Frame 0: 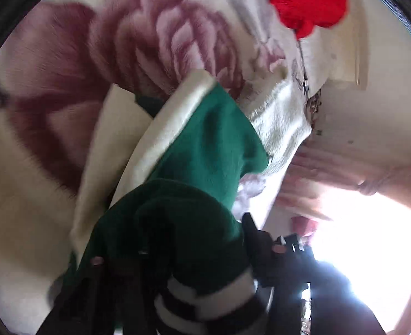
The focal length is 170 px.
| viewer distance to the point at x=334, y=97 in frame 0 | 990 mm |
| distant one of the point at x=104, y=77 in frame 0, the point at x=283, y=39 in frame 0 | the point at x=283, y=39 in frame 0 |
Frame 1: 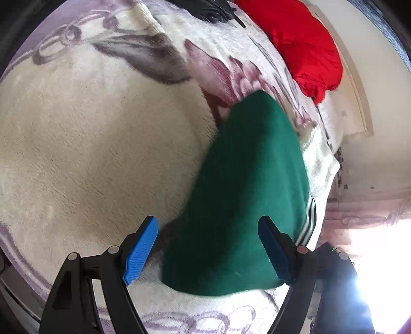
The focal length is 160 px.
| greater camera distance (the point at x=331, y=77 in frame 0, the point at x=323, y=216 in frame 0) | the point at x=323, y=216 in frame 0 |
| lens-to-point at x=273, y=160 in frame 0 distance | 366 mm |
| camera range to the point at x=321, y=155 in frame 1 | 440 mm |
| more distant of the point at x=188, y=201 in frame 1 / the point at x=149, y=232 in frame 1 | the point at x=188, y=201 in frame 1 |
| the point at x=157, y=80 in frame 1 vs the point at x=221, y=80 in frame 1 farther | the point at x=221, y=80 in frame 1 |
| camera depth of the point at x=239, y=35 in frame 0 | 267 mm |
